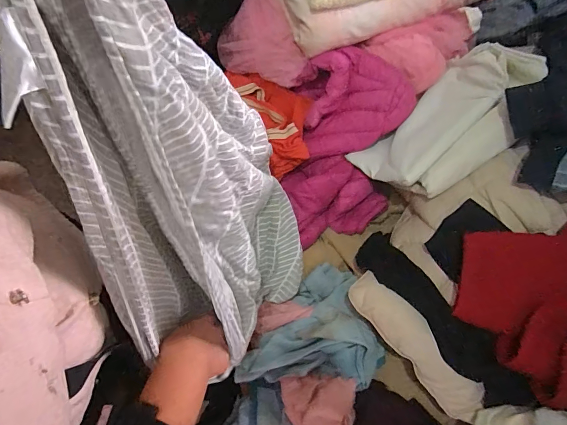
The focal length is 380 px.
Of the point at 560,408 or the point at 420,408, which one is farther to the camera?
the point at 420,408

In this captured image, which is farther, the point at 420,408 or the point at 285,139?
the point at 285,139

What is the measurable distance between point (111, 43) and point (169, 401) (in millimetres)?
324

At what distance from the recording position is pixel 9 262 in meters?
0.242

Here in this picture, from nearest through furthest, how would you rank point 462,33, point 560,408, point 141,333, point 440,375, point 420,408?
point 141,333 < point 560,408 < point 440,375 < point 420,408 < point 462,33

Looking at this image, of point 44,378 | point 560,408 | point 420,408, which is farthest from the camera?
point 420,408

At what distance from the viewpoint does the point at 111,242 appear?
293mm

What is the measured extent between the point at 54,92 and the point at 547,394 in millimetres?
593

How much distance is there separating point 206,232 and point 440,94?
528 millimetres

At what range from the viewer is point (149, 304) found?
1.209ft

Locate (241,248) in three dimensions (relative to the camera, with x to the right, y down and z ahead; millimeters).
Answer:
(-54, 47, 491)

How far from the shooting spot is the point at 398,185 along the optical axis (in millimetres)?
681

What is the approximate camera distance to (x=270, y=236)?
68.7 cm

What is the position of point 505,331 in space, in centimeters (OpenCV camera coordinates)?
(29.7, 15.9, 50.3)

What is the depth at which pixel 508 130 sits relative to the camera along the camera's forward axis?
0.601m

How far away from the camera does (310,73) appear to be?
2.395 ft

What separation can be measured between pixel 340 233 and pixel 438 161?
244mm

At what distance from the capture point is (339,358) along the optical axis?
2.125 feet

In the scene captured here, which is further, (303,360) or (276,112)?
(276,112)

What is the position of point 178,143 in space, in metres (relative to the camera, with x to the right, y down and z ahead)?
(-0.083, -0.055, 0.299)

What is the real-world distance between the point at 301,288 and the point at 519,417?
1.284ft

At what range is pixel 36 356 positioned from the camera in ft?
0.781

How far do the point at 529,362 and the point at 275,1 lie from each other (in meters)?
0.720
